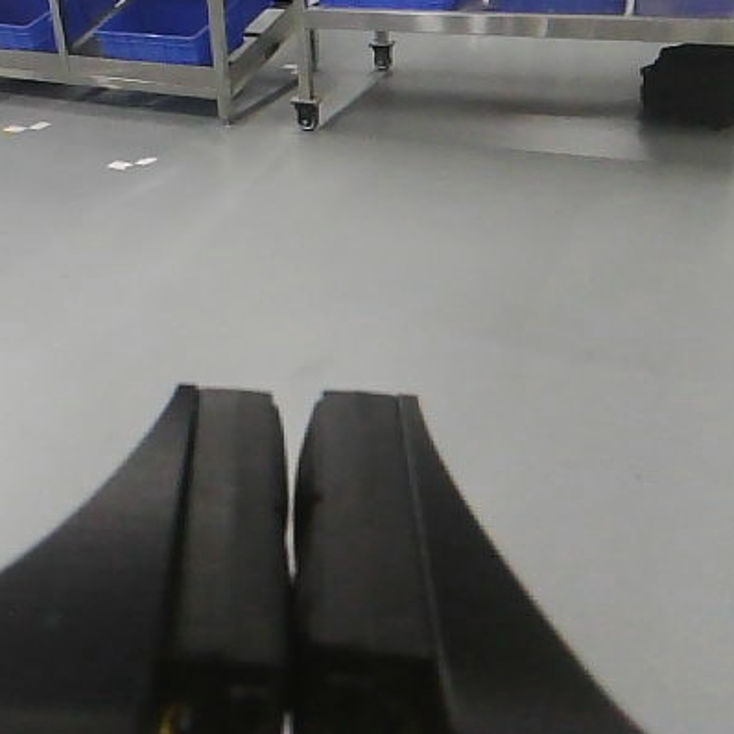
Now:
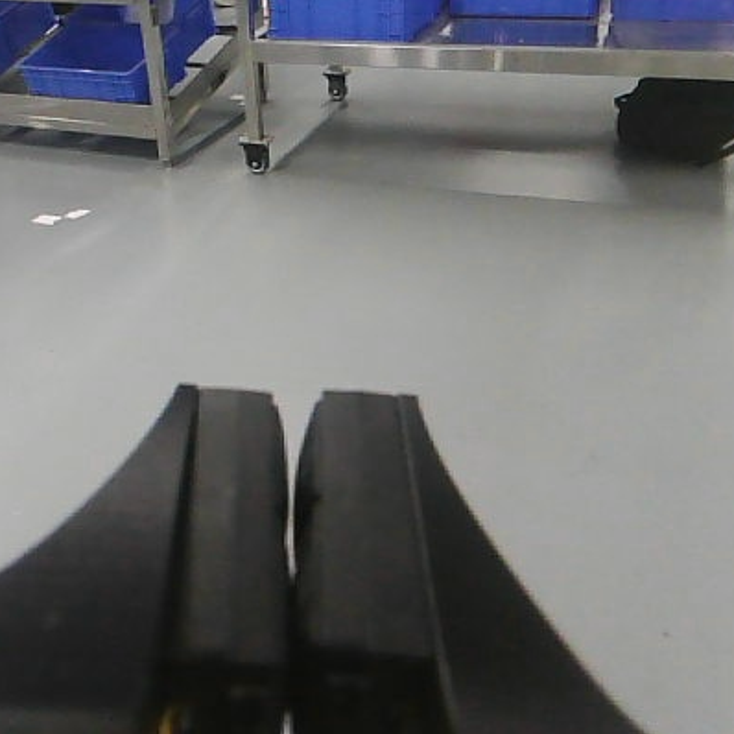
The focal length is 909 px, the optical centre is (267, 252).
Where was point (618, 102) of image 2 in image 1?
[643, 71]
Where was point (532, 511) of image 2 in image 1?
[530, 393]
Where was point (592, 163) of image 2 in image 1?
[617, 126]
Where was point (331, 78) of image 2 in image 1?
[376, 49]
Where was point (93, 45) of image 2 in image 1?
[160, 15]
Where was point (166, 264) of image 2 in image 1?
[224, 203]
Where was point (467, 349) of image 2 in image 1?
[486, 273]
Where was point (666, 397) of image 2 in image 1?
[658, 312]
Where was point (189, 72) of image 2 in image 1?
[246, 41]
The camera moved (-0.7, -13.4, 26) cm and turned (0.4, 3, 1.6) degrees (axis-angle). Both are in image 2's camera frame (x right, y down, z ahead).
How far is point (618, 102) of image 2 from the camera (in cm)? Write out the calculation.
In image 1: (643, 71)
Lens distortion: small
Without the rotation = (643, 71) rotated by (-0.4, -3, -1.6) degrees = (583, 72)
Parallax in x = 583 − 618 = -35 px
Pixels from centre = 583 − 267 = 316 px
Depth = (focal length × move right − pixels from centre × move ahead) ÷ parallax = (909 × (-0.7) − 316 × 26) ÷ (-35) = (-636.3 − 8216) ÷ (-35) = -8852.3 ÷ (-35) = 252.9 cm
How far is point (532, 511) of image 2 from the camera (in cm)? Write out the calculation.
In image 1: (530, 393)
Lens distortion: small
Without the rotation = (530, 393) rotated by (-0.4, -3, -1.6) degrees = (483, 391)
Parallax in y = 391 − 511 = -120 px
Pixels from centre = 391 − 252 = 139 px
Depth = (focal length × move down − pixels from centre × move ahead) ÷ parallax = (909 × (-13.4) − 139 × 26) ÷ (-120) = (-12180.6 − 3614) ÷ (-120) = -15794.6 ÷ (-120) = 131.6 cm
